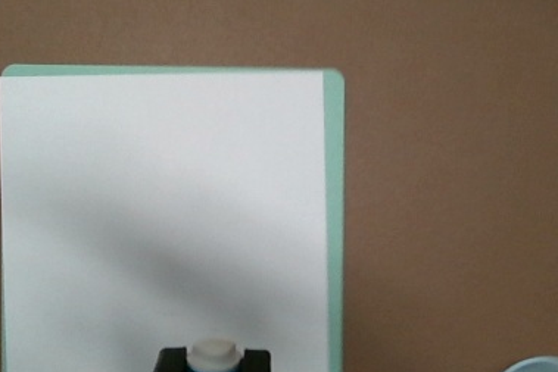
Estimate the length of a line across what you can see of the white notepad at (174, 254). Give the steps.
Actual size ≈ 22.0 cm
Edge pixels: (3, 254), (340, 254)
Size in the image = 340 − 3 = 337 px
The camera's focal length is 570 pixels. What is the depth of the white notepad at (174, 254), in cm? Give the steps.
Depth = focal length × actual size ÷ size in the image = 570 × 22.0 ÷ 337 = 37.2 cm
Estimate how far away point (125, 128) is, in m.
0.370
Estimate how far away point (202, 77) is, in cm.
37.2
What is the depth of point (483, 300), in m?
0.388
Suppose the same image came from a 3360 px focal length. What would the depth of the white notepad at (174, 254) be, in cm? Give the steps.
Depth = focal length × actual size ÷ size in the image = 3360 × 22.0 ÷ 337 = 219.3 cm
